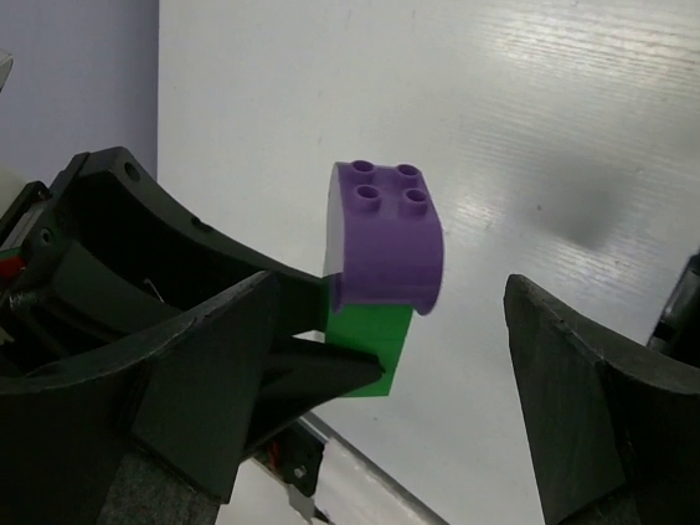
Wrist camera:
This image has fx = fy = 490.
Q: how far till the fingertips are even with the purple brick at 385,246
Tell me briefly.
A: The purple brick at 385,246: 1.1 cm.
